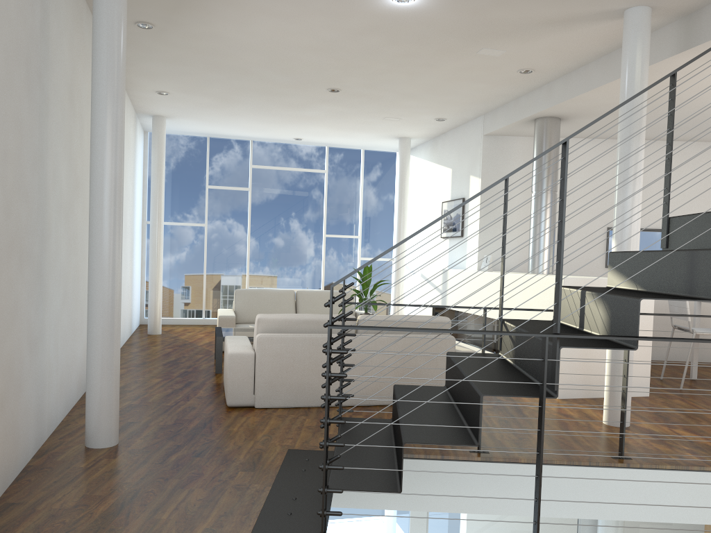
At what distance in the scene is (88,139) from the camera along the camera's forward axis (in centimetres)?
387

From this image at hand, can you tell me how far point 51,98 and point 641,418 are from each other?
3733 mm

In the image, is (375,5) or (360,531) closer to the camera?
(375,5)

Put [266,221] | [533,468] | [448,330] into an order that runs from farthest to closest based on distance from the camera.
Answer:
[266,221], [533,468], [448,330]

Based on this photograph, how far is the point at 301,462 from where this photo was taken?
9.08 feet

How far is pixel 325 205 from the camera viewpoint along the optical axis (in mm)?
8277

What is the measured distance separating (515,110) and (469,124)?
0.97 meters

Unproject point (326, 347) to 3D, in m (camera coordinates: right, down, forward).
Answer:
(-0.09, 0.21, 1.96)

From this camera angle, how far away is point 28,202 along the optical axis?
255 cm

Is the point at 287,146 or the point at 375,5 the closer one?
the point at 375,5

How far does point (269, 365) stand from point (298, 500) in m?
1.43

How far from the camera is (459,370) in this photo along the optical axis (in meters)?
2.46

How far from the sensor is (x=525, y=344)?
2416mm

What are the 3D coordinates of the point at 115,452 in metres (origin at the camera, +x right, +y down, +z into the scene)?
(-1.10, 0.78, 2.82)

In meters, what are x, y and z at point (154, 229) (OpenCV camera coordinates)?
(-2.21, -0.59, 6.76)

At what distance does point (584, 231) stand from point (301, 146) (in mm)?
3853

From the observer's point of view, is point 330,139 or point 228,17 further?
point 330,139

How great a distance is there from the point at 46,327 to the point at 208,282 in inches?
200

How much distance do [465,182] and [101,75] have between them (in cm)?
441

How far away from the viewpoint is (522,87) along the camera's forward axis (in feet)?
16.9

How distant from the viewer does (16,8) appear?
7.60 ft

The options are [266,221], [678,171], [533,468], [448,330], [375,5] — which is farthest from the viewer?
[266,221]

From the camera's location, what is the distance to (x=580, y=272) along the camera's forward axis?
6191 mm
